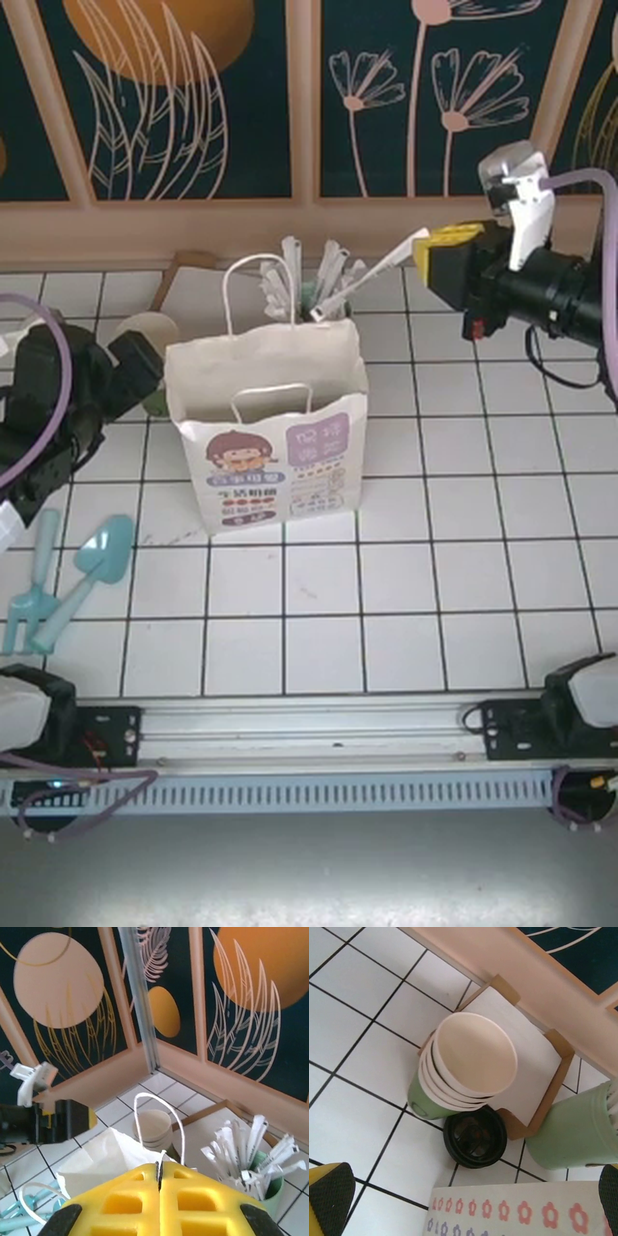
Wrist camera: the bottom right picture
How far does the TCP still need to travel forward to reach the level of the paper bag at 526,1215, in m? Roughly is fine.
The paper bag at 526,1215 is 0.04 metres ahead.
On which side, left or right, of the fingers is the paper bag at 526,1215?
Right, judging by the image.
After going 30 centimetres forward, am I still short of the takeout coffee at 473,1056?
No.
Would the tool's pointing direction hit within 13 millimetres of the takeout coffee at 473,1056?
No.
